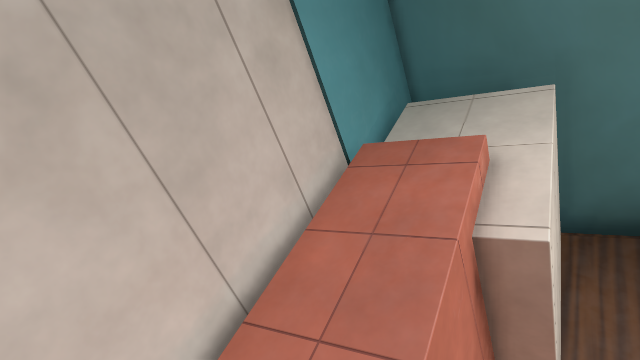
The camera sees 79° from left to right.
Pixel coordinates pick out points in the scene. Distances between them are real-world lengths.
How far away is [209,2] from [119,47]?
7.18 inches

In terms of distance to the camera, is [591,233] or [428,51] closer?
[428,51]

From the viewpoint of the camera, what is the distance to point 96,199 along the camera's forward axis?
453 millimetres

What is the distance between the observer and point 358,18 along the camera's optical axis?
3.311 ft

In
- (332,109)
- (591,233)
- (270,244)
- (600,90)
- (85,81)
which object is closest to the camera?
(85,81)

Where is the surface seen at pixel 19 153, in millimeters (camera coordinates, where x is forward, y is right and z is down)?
(390, -303, -27)

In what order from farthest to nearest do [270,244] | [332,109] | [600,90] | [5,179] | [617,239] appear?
1. [617,239]
2. [600,90]
3. [332,109]
4. [270,244]
5. [5,179]

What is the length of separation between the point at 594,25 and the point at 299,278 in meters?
0.998

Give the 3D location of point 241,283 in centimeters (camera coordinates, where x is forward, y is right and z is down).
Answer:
(64.9, -13.2, 17.4)

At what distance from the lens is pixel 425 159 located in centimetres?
75.9

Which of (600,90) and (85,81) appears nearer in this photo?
(85,81)

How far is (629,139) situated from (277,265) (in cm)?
108.2

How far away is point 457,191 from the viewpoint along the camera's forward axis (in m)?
0.645

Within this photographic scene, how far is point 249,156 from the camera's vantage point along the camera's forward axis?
0.671 m

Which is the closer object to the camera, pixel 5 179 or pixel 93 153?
pixel 5 179

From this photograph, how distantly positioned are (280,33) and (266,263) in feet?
1.439

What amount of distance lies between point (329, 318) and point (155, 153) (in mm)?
321

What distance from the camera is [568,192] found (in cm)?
128.9

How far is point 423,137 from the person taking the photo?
0.957 m

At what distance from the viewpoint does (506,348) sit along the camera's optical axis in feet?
2.503

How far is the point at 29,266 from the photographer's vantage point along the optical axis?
1.298 ft

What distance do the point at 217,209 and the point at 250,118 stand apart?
172 mm

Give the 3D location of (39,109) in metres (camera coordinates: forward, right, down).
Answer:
(0.405, -0.294, -0.074)
